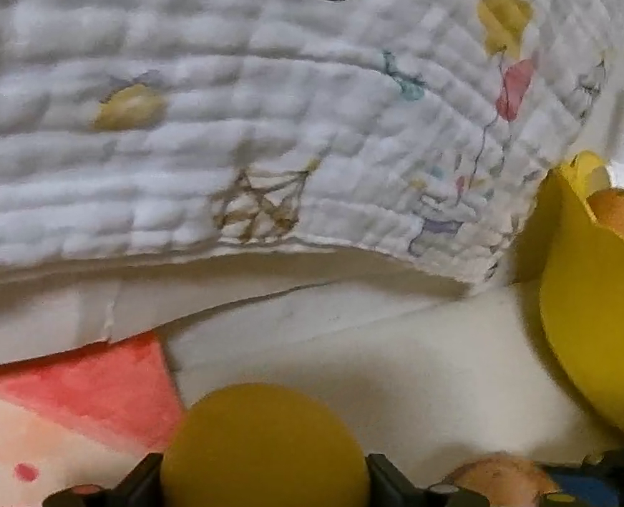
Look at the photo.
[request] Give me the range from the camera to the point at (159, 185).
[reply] Approximately 12.9 centimetres.
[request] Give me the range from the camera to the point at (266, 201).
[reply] Approximately 15.2 centimetres.
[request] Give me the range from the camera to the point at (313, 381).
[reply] Approximately 21.4 centimetres.
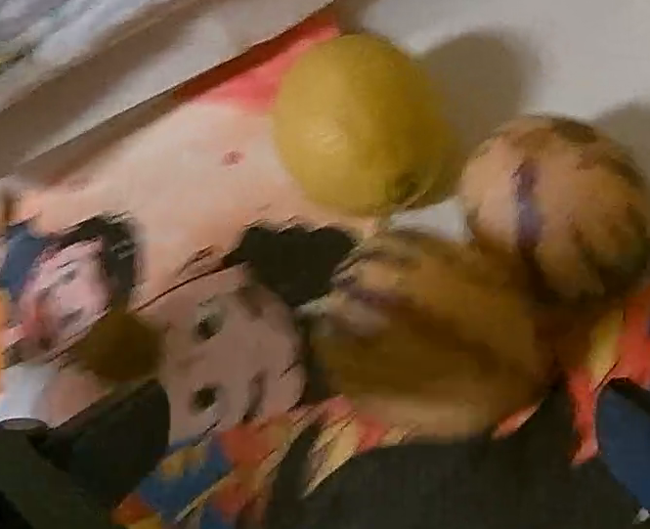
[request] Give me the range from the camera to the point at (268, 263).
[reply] Approximately 26.1 centimetres.
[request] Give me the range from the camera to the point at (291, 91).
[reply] Approximately 22.4 centimetres.
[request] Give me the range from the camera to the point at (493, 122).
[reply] Approximately 23.6 centimetres.
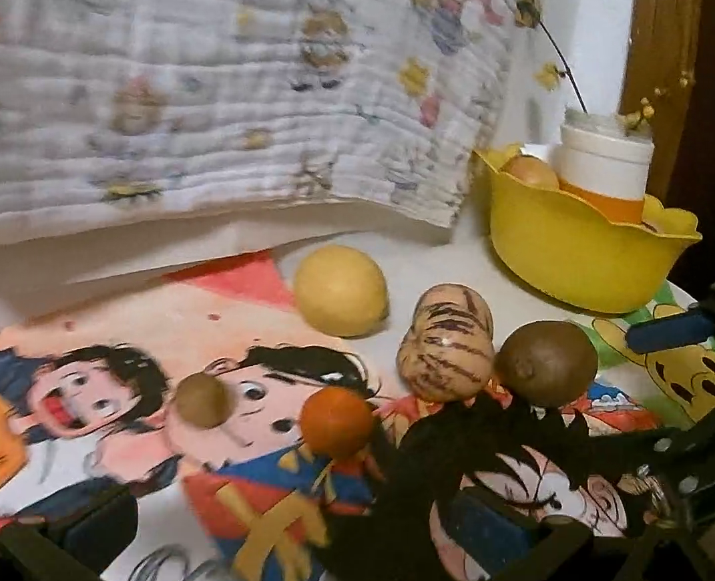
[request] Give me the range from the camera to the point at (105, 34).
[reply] Approximately 19.8 centimetres.
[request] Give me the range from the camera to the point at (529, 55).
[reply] Approximately 44.0 centimetres.
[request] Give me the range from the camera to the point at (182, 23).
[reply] Approximately 22.4 centimetres.
